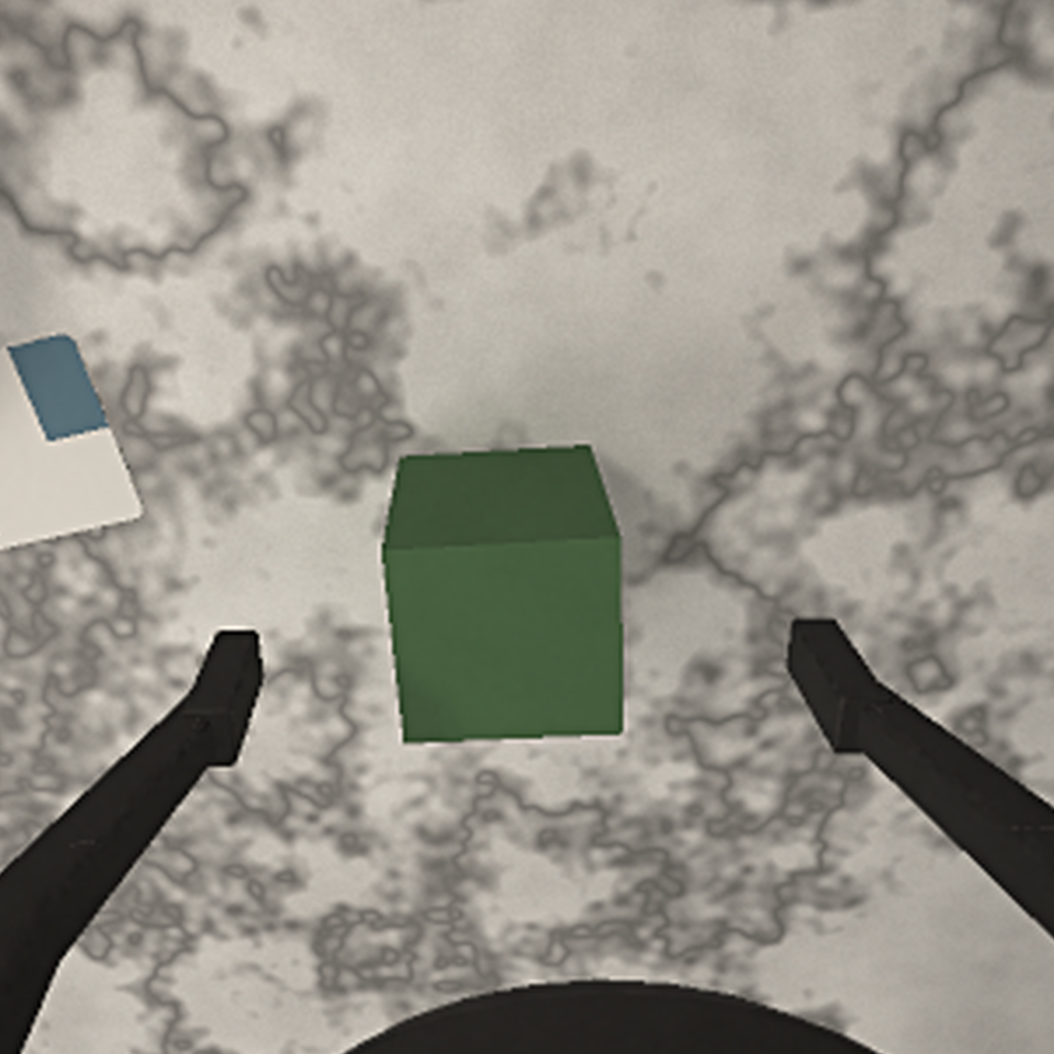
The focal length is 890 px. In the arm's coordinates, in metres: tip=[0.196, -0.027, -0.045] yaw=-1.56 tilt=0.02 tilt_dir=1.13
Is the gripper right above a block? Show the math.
Block: pixel (505, 597)
Going straight down, the gripper lands at: (517, 590)
Offset right in the image: about -0.003 m
Offset up in the image: about -0.001 m
Image right, in the arm's axes = (cos(yaw), sin(yaw)) = (cos(-1.56), sin(-1.56)) = (0.011, -1.000)
Image up, in the arm's axes = (-sin(yaw), cos(yaw)) = (1.000, 0.011)
Move = offset right * image right + offset up * image up = -0.003 * (0.011, -1.000) + (-0.001) * (1.000, 0.011) = (-0.001, 0.003) m
Goal = tip + move = (0.196, -0.027) + (-0.001, 0.003) = (0.195, -0.024) m
Length of the move = sqrt((-0.001)^2 + 0.003^2) = 0.003 m
Lined up (within 0.02 m)? 0.003 < 0.02, so yes
